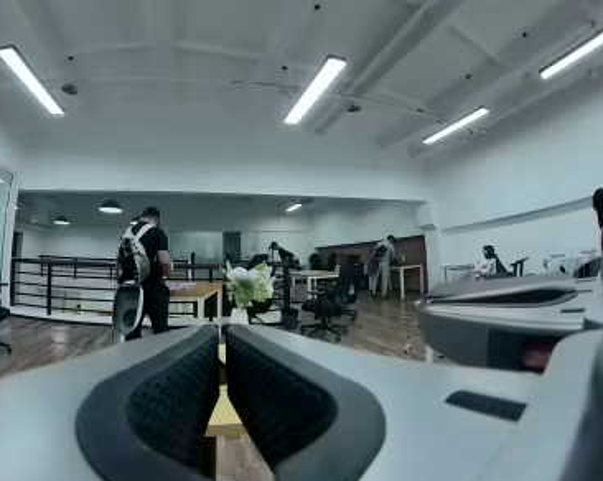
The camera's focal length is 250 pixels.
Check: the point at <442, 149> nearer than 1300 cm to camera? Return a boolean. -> true
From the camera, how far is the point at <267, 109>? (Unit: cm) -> 385.6 cm
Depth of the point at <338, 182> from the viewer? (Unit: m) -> 4.619 m
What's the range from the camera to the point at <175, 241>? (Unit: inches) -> 173.9 in
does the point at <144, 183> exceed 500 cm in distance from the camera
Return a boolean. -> false
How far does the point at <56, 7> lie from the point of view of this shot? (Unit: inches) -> 40.4 in
